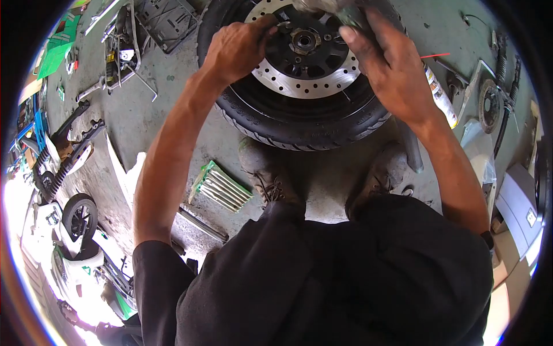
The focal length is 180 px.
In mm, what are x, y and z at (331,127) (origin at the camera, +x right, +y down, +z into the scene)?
(103, -103, 325)

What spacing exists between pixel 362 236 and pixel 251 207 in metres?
0.394

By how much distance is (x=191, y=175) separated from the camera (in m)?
0.549

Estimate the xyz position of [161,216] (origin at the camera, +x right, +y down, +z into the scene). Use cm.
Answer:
(-16.1, 5.0, 20.0)

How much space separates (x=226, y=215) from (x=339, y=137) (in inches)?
19.22

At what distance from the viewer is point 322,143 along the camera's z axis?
1.124 feet

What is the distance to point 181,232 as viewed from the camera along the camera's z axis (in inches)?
29.30

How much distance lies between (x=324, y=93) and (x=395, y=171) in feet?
0.940

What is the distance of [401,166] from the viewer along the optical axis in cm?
38.2

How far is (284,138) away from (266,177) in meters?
0.125

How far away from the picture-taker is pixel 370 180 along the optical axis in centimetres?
42.6

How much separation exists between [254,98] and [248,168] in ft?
0.600

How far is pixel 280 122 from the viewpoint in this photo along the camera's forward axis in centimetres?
33.2

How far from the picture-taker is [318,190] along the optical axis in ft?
1.727

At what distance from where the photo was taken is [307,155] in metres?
0.457

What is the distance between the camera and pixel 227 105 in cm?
31.5

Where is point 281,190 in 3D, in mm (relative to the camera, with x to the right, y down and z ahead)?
(7, 26, 428)

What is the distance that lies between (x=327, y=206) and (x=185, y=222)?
0.600m
